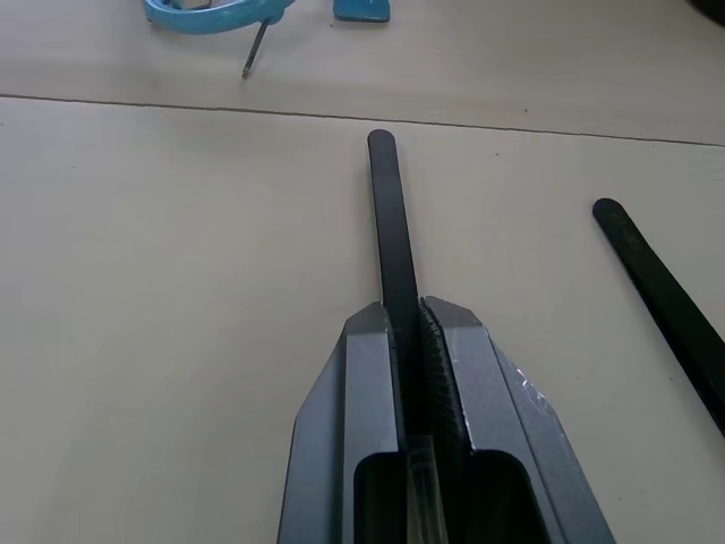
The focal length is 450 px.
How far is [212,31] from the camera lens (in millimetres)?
139

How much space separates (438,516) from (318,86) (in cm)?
13.2

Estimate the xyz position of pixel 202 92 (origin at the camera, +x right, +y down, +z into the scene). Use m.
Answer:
(-0.054, -0.060, 0.148)

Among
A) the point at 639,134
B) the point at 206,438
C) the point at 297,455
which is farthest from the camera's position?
the point at 639,134

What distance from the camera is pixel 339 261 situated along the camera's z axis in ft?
0.37

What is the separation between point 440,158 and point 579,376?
2.80 inches

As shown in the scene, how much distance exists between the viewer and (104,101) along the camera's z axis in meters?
0.15

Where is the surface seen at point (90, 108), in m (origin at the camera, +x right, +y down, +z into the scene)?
(-0.089, -0.053, 0.144)

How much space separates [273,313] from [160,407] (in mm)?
30

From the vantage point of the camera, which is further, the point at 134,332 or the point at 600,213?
the point at 600,213

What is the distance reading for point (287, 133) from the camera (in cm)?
13.8

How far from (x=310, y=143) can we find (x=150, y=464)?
0.10 m

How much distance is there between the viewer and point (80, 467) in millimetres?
84

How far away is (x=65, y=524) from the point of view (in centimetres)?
7.8

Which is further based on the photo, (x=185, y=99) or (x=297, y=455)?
(x=185, y=99)

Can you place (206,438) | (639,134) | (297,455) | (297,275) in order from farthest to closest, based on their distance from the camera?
(639,134), (297,275), (206,438), (297,455)

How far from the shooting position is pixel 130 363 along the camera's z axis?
95 millimetres

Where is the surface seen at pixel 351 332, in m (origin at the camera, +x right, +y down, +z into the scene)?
(-0.002, 0.011, 0.081)

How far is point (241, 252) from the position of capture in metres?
0.11

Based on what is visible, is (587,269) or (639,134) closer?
(587,269)

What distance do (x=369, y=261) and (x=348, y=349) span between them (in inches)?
1.59

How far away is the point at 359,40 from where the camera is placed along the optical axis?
166 mm

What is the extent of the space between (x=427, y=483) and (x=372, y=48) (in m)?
0.15
